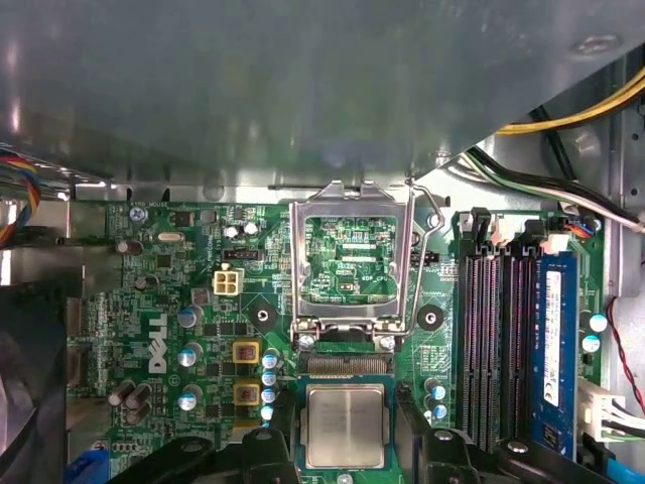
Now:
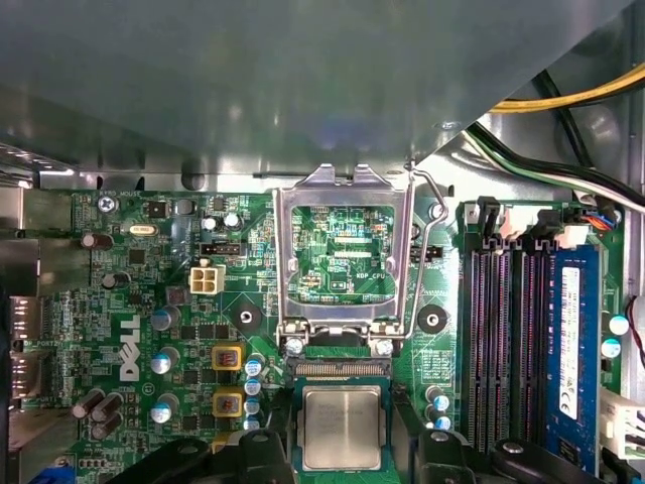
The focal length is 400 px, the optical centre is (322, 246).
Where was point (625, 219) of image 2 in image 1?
[605, 227]
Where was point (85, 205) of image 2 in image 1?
[117, 214]
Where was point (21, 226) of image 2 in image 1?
[67, 235]
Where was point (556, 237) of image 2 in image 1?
[541, 244]
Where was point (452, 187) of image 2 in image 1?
[448, 197]
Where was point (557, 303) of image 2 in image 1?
[542, 303]
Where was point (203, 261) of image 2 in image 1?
[224, 265]
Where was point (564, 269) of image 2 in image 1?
[548, 273]
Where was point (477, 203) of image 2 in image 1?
[470, 213]
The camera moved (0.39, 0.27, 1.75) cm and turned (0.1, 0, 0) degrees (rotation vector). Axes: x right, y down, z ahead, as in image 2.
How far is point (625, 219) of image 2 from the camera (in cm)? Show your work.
Same point in image 1: (605, 227)
Lens distortion: small
Without the rotation = (605, 227) rotated by (-0.1, 0, 0) degrees = (605, 228)
Disparity in x = 605 - 625 = -20 px
Pixels from centre = 605 - 322 = 283 px
Depth = (focal length × move right - pixels from centre × move ahead) / disparity = (400 × 0.39 - 283 × 1.75) / (-20) = (156 - 495.25) / (-20) = -339.25 / (-20) = 17.0 cm
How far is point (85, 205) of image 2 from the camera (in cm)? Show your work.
Same point in image 1: (117, 214)
Lens distortion: small
Without the rotation = (117, 214) rotated by (-0.1, 0, 0) degrees = (117, 215)
Disparity in x = 117 - 85 = 32 px
Pixels from centre = 117 - 322 = -205 px
Depth = (focal length × move right - pixels from centre × move ahead) / disparity = (400 × 0.39 - (-205) × 1.75) / 32 = (156 - (-358.75)) / 32 = 514.75 / 32 = 16.1 cm
